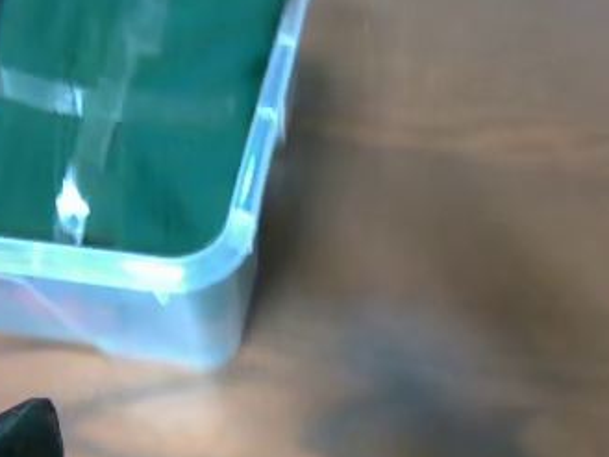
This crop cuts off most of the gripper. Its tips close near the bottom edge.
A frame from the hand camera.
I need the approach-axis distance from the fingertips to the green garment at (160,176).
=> 17.6 cm
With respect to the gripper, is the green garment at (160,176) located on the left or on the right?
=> left
